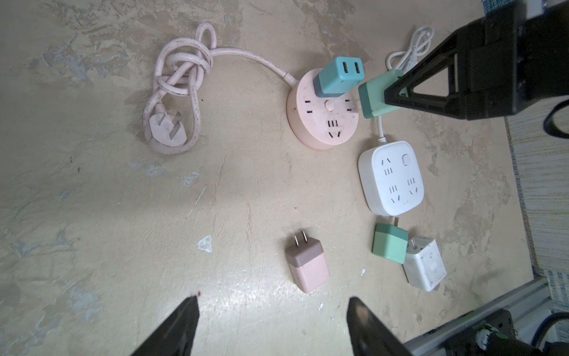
Centering the tool tip on the white socket block located at [423, 266] calls for a sideways translation of 0.224 m right.
For the tool tip to get to the plug located at [342, 74], move it 0.080 m right, 0.079 m up and 0.180 m forward.
Measured along the approach axis, the fingertips are short of the white socket block located at [423, 266] by 0.139 m.
